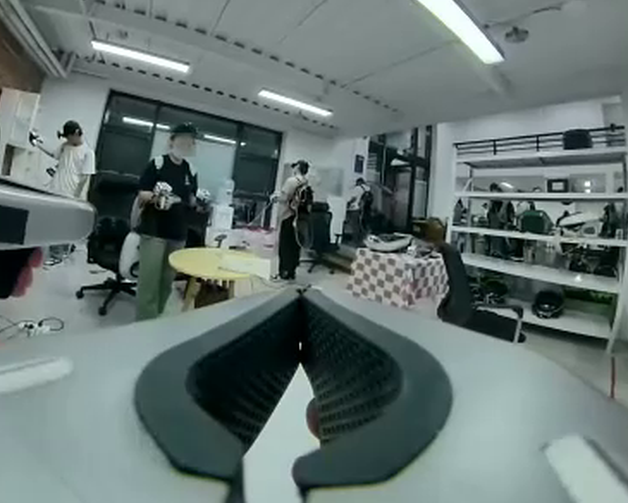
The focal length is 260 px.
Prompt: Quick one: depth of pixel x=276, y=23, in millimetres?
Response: 1953 millimetres

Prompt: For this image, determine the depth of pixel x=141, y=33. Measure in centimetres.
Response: 188.3 centimetres

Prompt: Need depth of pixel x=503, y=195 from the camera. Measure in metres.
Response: 2.616 metres

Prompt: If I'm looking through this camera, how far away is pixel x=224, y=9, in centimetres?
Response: 173.8 centimetres

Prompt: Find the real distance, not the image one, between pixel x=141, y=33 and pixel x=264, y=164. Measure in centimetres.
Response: 343.3 centimetres

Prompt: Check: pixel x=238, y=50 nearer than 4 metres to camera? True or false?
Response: true

